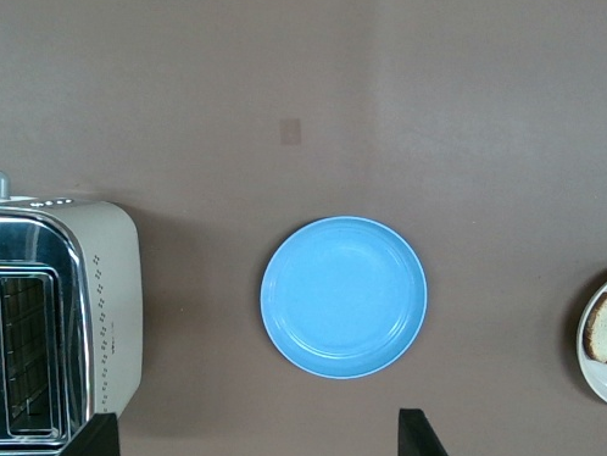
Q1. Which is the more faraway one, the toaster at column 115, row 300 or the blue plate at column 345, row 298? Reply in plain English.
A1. The blue plate.

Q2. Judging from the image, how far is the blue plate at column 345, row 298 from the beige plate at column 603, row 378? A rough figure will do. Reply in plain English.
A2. Approximately 14 in.

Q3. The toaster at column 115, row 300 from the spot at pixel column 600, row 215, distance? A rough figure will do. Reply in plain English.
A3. I'd say 23 in.

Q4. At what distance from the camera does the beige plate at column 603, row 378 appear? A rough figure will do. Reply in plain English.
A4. Maybe 24 in.

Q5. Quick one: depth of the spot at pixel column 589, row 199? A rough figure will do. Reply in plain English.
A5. Estimated at 23 in.

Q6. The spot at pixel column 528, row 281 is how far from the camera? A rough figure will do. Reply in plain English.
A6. 24 in, roughly.

